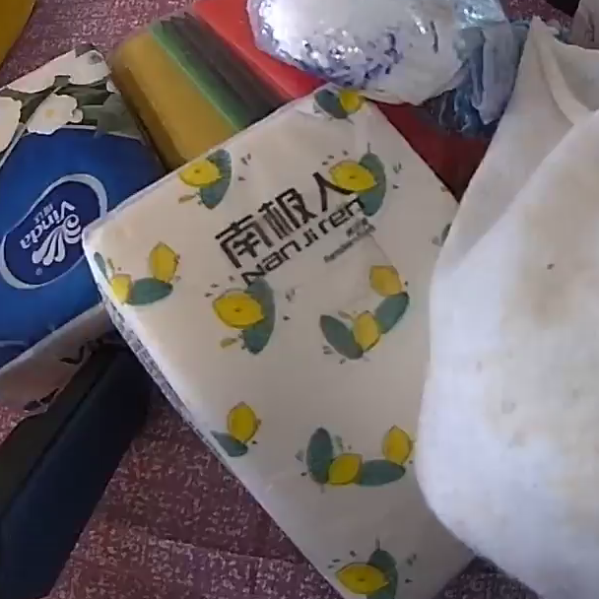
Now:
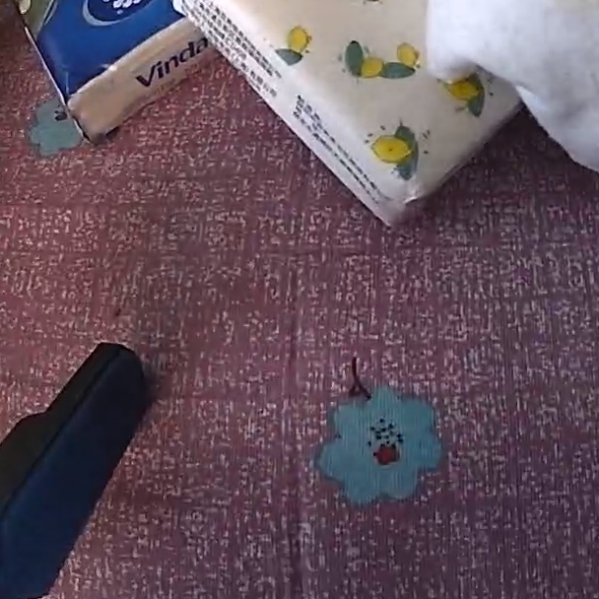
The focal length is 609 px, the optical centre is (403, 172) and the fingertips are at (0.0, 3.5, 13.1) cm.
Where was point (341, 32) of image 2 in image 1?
[304, 413]
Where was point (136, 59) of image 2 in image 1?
[58, 342]
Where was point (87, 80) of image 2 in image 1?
[1, 363]
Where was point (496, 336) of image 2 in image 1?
out of view
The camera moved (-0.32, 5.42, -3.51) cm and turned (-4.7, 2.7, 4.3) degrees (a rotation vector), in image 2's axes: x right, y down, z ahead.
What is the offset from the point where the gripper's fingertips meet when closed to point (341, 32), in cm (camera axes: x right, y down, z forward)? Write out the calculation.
Match in image 1: (304, 413)
Lens distortion: noticeable, but triangulation still works here
With the camera's turn undone = (304, 413) rotated by (4.7, -2.7, -4.3) degrees = (294, 366)
Shift in y = 366 − 32 = 334 px
Pixels from centre = 366 − 172 = 194 px
Depth = (focal length × move down − pixels from centre × move ahead) ÷ shift = (609 × 5.42 − 194 × (-3.51)) ÷ 334 = (3300.78 − (-680.94)) ÷ 334 = 3981.72 ÷ 334 = 11.9 cm
Right of the camera = (x − centre x) × depth ÷ focal length = (341 − 403) × 11.9 ÷ 609 = -1.2 cm
Down from the camera = (y − centre y) × depth ÷ focal length = (32 − 172) × 11.9 ÷ 609 = -2.7 cm
From the fingertips = (right, down, depth) − fingertips = (-1.2, -2.7, 11.9) − (0.0, 3.5, 13.1) = (-1.2, -6.2, -1.2) cm
Between the fingers? no
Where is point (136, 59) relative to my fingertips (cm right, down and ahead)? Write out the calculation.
Match in image 1: (58, 342)
Lens distortion: too large to triangulate
Depth by eye ≈ 12.8 cm
Right of the camera ≈ -6.1 cm
Down from the camera ≈ -2.6 cm
From the fingertips = (right, down, depth) − fingertips = (-6.1, -2.6, 12.8) − (0.0, 3.5, 13.1) = (-6.1, -6.1, -0.3) cm
Between the fingers? no
